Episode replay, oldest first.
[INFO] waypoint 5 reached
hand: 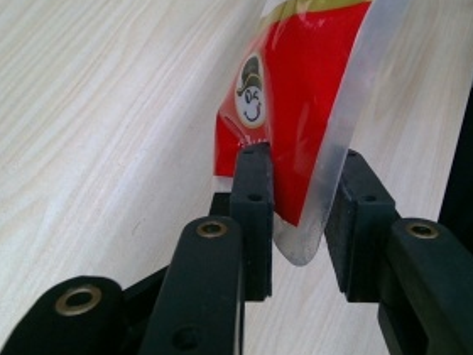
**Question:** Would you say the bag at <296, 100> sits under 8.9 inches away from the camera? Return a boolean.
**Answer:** True

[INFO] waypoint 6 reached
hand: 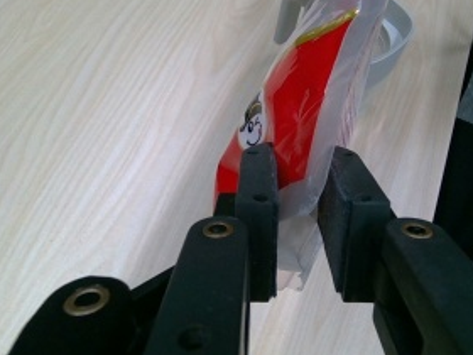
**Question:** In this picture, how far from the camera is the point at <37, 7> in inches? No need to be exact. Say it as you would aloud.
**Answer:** Sixteen inches.

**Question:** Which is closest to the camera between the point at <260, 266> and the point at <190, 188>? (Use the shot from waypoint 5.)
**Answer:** The point at <260, 266>.

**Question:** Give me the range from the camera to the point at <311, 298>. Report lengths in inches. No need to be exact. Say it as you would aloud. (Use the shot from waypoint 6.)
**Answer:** Eleven inches.

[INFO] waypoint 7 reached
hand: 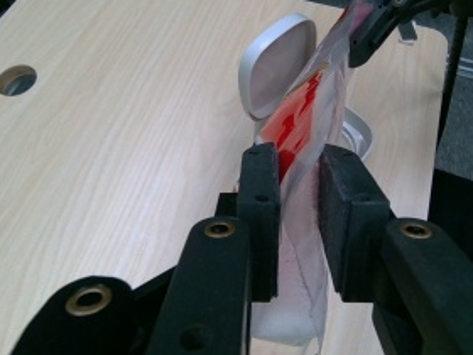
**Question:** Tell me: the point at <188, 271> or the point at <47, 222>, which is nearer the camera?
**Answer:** The point at <188, 271>.

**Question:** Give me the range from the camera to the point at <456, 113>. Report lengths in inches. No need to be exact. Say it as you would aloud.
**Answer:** Forty-four inches.

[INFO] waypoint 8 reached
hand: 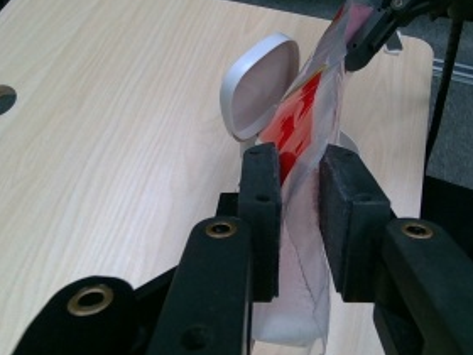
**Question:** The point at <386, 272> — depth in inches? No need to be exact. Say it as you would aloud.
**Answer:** Three inches.

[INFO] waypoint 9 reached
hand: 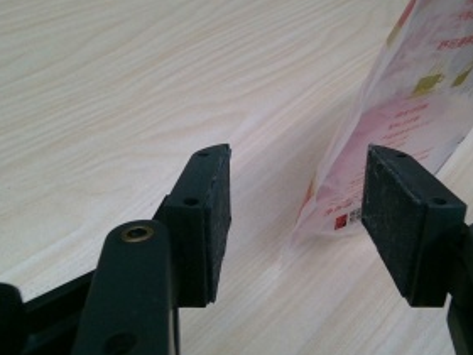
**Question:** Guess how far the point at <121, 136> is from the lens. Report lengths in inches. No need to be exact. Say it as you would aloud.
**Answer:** Nine inches.

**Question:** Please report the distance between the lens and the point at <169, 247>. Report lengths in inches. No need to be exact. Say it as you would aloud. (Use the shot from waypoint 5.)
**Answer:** Nine inches.

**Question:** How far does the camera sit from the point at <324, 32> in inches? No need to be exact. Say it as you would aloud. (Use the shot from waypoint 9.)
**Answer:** Thirteen inches.

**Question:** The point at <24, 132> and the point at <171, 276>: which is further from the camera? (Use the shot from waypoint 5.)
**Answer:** The point at <24, 132>.

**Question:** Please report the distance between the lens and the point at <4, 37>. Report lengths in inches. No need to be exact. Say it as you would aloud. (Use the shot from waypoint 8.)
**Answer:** Twenty-one inches.

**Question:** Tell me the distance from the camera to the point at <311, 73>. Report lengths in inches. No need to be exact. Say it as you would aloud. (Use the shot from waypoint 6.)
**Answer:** Four inches.

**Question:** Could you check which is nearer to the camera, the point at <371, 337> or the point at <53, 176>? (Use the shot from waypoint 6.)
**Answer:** The point at <371, 337>.

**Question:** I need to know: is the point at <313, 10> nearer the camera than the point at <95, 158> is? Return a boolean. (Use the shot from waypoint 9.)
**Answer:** False

